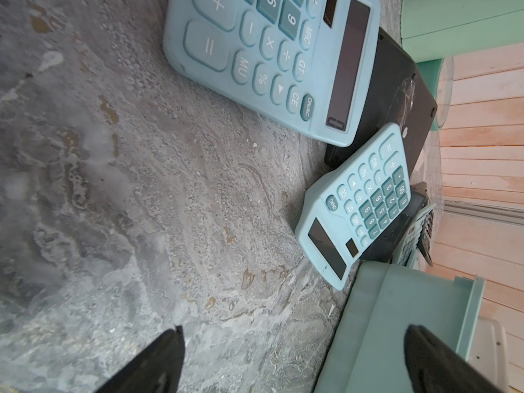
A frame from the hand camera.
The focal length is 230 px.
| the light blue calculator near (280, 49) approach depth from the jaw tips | 5in |
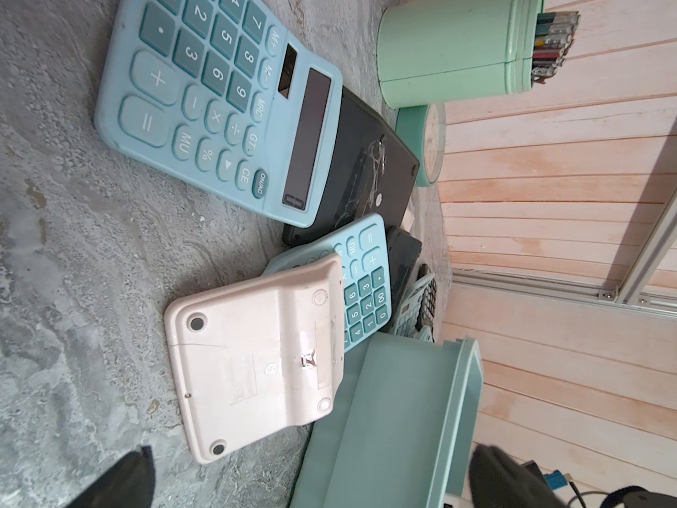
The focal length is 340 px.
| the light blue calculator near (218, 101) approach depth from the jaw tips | 6in |
